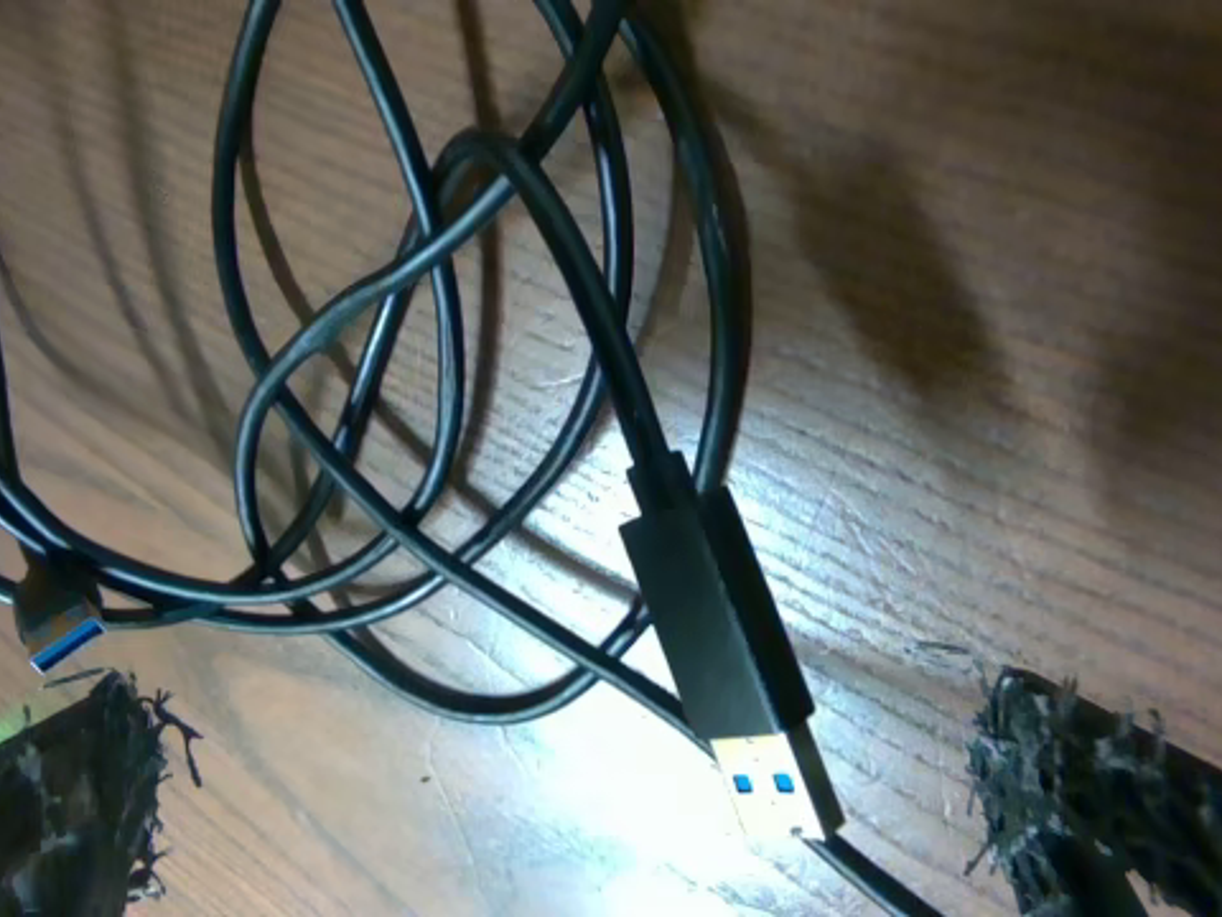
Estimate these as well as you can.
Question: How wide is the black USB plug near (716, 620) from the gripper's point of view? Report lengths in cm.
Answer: 1.4

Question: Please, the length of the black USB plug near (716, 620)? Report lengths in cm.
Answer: 4.6

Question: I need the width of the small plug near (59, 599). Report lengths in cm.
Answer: 1.6

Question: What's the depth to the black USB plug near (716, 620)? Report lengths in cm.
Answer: 9.7

